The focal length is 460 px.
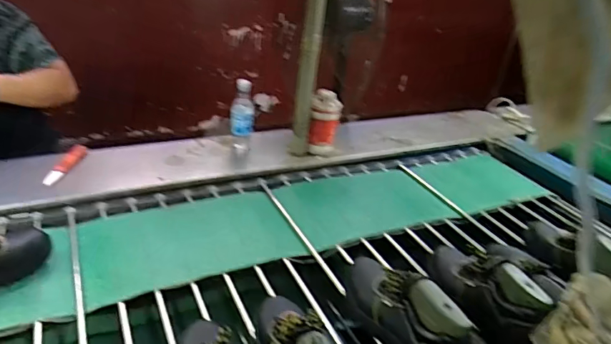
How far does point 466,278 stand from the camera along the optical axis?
0.962 meters

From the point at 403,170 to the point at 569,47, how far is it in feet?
4.439

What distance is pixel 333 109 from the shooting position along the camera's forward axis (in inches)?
58.05

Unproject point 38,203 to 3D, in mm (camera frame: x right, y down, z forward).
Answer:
(-671, 78, 1170)

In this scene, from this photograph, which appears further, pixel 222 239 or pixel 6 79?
pixel 6 79

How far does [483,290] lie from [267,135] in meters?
1.069

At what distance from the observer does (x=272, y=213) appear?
1.279m

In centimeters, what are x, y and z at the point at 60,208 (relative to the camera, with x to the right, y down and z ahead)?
(-61.7, 9.3, 117.0)

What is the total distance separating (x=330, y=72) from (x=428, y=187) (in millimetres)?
770

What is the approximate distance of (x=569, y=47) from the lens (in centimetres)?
23.6

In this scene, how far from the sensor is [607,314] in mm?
642

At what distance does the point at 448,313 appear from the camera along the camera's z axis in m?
0.775

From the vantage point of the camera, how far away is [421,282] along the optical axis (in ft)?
2.810

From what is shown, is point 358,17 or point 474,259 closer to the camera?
point 474,259

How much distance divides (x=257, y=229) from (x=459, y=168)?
0.838 m

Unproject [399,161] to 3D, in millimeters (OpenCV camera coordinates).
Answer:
(336, -37, 1661)

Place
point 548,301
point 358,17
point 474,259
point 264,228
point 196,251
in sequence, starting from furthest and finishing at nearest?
point 358,17, point 264,228, point 196,251, point 474,259, point 548,301

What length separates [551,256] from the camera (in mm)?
1163

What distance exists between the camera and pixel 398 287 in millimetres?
859

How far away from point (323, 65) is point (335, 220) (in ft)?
3.102

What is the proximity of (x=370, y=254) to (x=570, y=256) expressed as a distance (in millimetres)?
497

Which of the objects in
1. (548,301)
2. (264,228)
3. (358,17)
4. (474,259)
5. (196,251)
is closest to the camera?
(548,301)

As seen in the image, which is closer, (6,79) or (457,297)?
(457,297)
